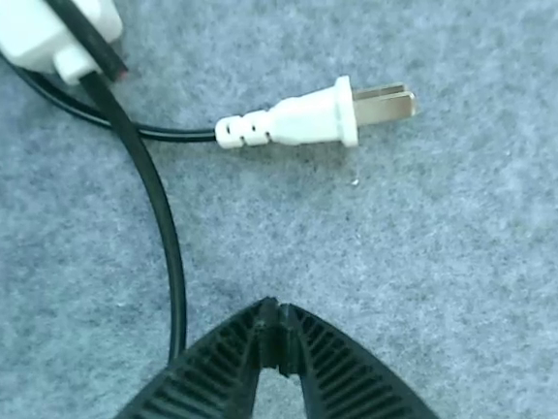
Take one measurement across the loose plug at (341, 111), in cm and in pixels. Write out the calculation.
Physical size ≈ 4.7 cm
Endpoints: (248, 113), (415, 110)
Size in pixels = sqrt((415 - 248)^2 + (113 - 110)^2) = 167 px
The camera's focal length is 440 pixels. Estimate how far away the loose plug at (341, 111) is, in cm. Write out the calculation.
Distance from the camera = focal length * physical size / size in pixels = 440 * 4.7 / 167 = 12.4 cm
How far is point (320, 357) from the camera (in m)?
0.10
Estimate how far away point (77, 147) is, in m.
0.14
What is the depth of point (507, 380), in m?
0.15
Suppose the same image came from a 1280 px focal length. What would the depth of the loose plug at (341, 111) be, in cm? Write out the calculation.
Distance from the camera = focal length * physical size / size in pixels = 1280 * 4.7 / 167 = 36.0 cm
